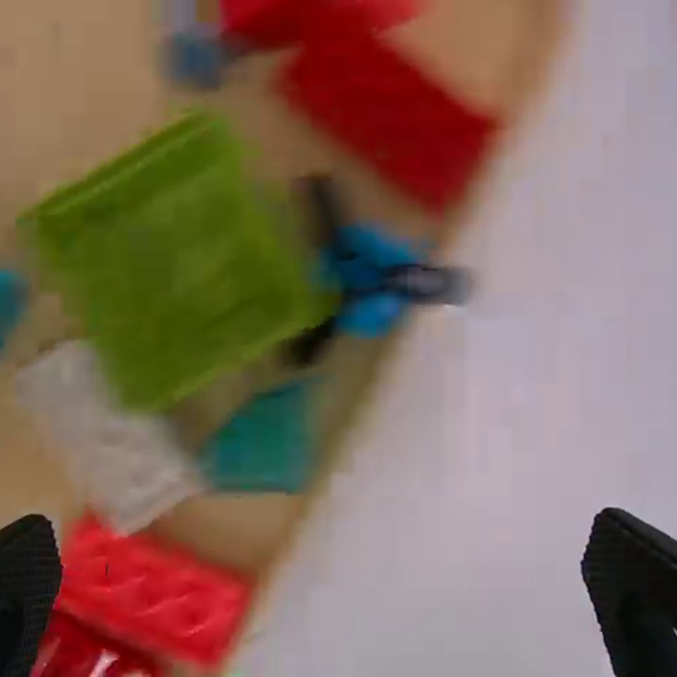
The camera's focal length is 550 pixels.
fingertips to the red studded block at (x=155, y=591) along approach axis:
2.4 in
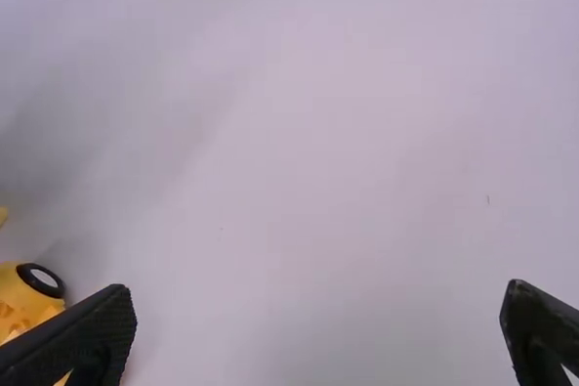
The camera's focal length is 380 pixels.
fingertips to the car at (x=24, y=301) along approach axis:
2.9 in
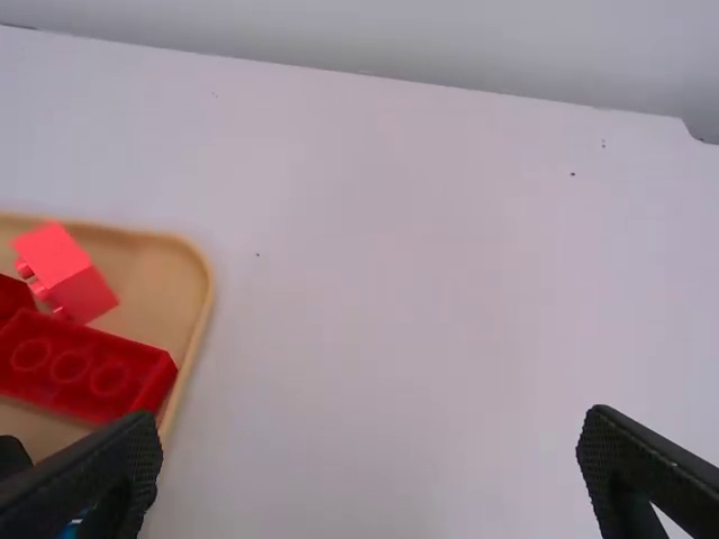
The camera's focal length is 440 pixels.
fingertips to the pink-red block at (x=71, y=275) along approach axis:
3.6 in
